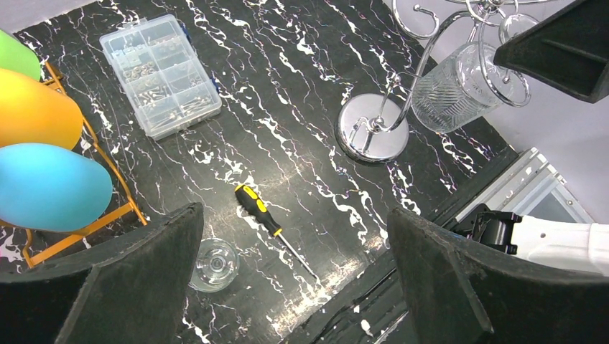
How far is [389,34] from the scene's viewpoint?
2.238 ft

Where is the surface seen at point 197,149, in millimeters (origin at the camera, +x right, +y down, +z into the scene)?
(-177, -45, 544)

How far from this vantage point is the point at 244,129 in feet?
1.863

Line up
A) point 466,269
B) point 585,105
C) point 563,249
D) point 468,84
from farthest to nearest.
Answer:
point 585,105
point 563,249
point 468,84
point 466,269

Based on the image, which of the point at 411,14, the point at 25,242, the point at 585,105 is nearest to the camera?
the point at 25,242

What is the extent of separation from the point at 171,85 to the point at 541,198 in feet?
2.475

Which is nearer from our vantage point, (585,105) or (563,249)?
(563,249)

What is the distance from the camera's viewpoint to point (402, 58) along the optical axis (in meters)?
0.670

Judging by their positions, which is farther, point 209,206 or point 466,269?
point 209,206

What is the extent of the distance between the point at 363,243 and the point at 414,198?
5.31 inches

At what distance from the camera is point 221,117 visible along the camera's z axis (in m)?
0.567

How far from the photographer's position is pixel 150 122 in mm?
504

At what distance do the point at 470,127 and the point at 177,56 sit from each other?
0.598 m

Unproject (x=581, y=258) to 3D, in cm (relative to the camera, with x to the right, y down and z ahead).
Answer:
(32.6, 9.6, 35.4)

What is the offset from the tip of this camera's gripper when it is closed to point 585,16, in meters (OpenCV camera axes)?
(0.173, -0.112, 0.034)

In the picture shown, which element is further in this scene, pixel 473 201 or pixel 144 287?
pixel 473 201

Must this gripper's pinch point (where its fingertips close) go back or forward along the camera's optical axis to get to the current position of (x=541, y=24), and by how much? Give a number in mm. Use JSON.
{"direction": "forward", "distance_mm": 54}

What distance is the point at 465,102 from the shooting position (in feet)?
0.930

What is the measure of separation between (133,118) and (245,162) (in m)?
0.211

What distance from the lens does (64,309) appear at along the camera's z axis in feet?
0.204

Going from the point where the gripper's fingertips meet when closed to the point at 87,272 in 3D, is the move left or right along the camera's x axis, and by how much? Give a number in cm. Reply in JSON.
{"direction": "left", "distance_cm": 4.6}

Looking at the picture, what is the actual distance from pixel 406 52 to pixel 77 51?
0.650 m

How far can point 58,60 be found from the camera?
545 millimetres

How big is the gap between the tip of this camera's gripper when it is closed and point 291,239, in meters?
0.391

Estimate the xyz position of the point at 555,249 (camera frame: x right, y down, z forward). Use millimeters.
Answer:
(315, 91, 377)

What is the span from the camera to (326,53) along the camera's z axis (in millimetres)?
641

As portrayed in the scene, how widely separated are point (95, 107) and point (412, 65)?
2.054ft
